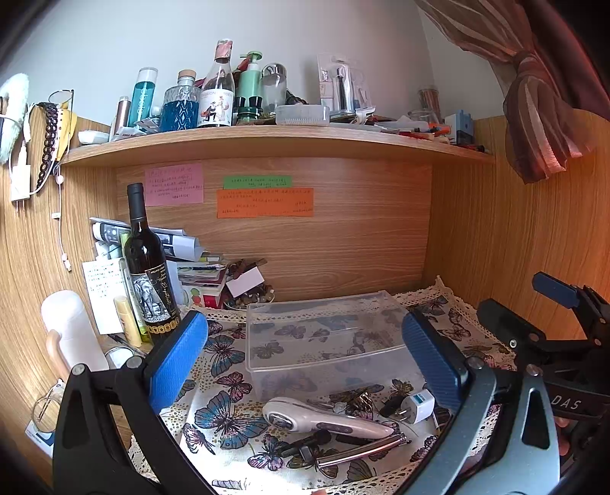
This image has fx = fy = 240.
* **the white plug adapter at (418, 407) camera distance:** 202 millimetres
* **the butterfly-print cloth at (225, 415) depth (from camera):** 226 millimetres
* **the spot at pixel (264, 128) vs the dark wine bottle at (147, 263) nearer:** the spot at pixel (264, 128)
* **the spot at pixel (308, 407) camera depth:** 222 millimetres
